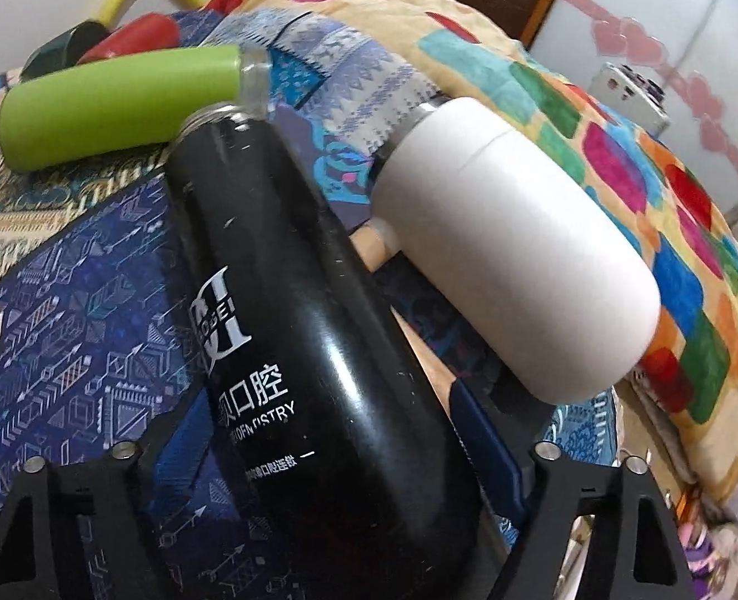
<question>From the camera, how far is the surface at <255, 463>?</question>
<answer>Estimated at 0.081 metres.</answer>
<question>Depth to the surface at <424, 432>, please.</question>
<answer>I'd estimate 0.082 metres.</answer>
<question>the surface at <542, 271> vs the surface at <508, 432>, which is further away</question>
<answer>The surface at <542, 271> is further.</answer>
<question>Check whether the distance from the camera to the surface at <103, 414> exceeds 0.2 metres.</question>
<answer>nope</answer>
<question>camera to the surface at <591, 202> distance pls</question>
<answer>The depth is 0.118 metres.</answer>
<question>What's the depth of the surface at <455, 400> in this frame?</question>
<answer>It's about 0.101 metres away.</answer>
